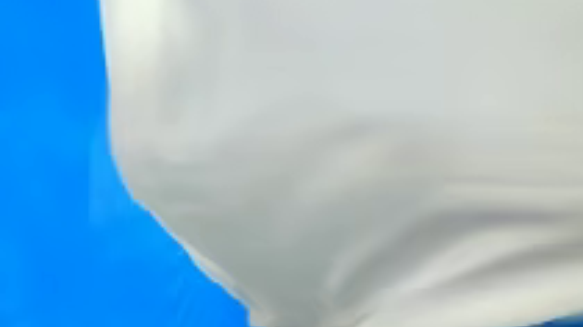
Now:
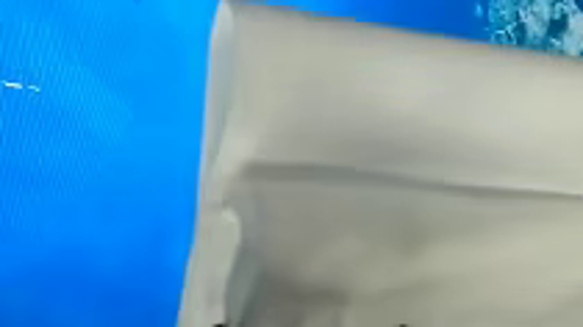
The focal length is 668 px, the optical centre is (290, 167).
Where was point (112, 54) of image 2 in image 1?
out of view
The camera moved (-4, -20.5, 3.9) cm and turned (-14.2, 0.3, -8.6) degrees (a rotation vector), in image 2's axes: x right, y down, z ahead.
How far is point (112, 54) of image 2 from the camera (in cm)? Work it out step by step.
In image 1: out of view, so can't triangulate
Depth by eye ≈ 17.3 cm
